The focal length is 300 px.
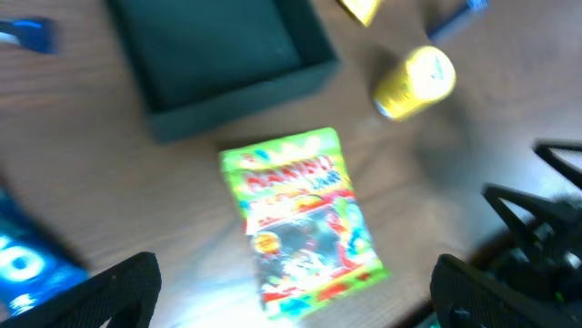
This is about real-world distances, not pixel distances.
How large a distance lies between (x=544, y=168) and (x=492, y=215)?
14.7 centimetres

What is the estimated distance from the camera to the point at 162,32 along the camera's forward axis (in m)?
0.34

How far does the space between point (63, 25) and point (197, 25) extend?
0.448 feet

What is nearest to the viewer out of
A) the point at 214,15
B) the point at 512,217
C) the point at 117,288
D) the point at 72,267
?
the point at 117,288

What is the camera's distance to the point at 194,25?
0.35 meters

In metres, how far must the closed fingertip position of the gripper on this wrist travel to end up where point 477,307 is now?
0.05

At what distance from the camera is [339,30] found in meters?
0.41

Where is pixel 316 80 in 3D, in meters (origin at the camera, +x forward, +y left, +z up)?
(0.326, -0.025, 0.093)

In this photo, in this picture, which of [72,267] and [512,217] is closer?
[72,267]

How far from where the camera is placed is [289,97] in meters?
0.35

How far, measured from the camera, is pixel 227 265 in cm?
30.9

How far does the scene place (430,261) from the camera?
0.38 meters

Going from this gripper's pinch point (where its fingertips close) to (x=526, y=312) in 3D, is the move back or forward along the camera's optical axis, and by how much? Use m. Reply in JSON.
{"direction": "back", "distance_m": 0.036}

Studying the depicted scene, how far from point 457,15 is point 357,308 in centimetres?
40.5

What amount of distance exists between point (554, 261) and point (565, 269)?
2.0 cm

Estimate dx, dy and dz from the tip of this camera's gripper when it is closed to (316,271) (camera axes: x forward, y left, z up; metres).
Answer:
(0.218, -0.026, -0.080)

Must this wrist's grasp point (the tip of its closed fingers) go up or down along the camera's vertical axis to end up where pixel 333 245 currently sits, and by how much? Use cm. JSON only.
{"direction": "down", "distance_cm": 5.4}

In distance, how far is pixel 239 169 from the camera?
310mm

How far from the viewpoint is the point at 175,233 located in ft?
0.98

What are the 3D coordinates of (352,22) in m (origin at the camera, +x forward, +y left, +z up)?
(0.421, -0.084, 0.203)

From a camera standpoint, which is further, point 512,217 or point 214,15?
point 214,15

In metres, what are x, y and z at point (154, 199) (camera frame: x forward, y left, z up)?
(0.300, 0.143, -0.035)

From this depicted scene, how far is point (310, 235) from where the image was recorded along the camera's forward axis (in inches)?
12.41

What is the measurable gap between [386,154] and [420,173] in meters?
0.06

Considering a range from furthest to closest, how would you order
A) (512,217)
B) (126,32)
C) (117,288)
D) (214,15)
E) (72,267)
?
(214,15)
(126,32)
(512,217)
(72,267)
(117,288)

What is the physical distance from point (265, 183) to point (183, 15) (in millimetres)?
222
